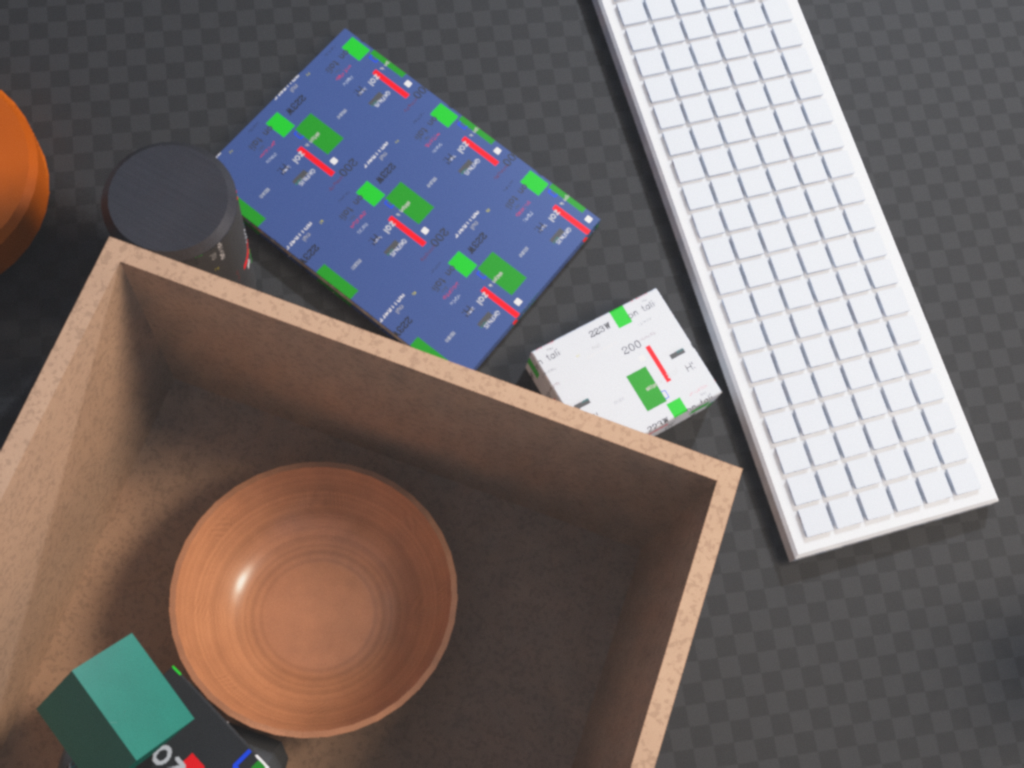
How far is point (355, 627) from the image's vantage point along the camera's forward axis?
2.225ft

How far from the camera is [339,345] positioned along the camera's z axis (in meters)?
0.566

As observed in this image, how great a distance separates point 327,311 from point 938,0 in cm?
46.8

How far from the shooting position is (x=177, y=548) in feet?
2.267

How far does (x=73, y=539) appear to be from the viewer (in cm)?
64.2

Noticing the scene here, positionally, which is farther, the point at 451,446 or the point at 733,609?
the point at 733,609

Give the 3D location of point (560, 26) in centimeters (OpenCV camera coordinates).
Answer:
(3.1, -23.2, 82.3)

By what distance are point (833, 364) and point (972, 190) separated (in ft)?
0.549

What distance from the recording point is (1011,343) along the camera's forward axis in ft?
2.583

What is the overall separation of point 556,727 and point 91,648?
0.822 ft

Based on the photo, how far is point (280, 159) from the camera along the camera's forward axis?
759mm

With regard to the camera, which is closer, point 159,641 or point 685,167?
point 159,641

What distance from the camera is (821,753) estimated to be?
0.697 m

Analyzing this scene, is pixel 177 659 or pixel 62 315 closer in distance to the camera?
pixel 177 659

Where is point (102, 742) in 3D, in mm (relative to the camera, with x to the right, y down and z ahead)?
(-170, 149, 527)

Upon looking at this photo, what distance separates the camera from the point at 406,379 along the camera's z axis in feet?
1.897

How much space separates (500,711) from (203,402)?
239mm
